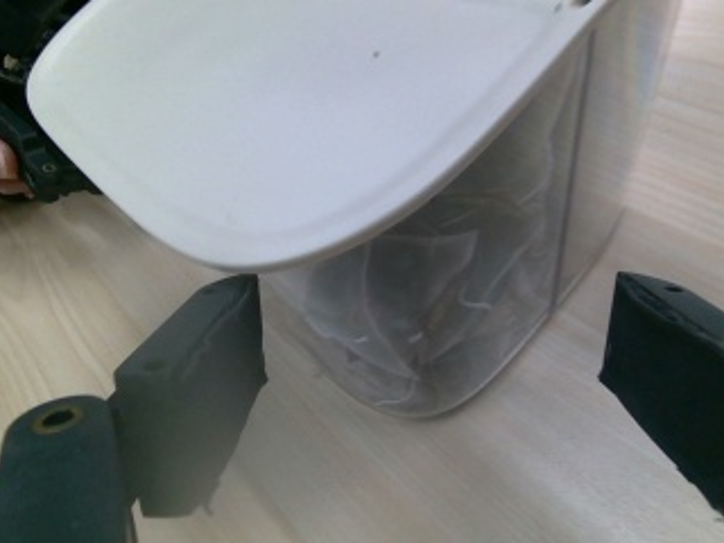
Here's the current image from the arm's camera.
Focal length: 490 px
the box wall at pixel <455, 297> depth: 4.9in.
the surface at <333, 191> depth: 3.7in.
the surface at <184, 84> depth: 5.2in.
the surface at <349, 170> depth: 3.8in.
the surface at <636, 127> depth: 6.1in.
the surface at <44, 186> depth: 9.4in.
